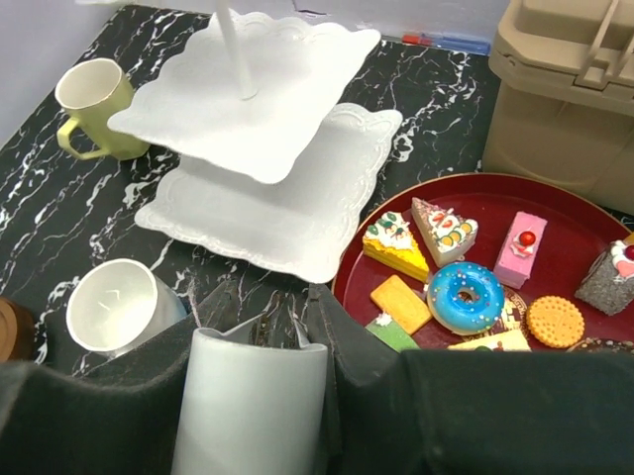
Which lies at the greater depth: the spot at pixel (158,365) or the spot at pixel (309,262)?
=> The spot at pixel (309,262)
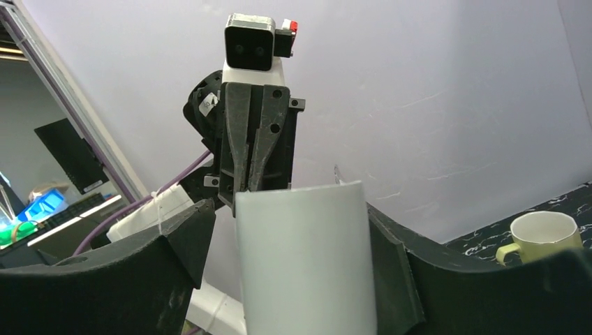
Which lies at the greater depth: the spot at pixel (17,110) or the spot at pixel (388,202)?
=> The spot at pixel (17,110)
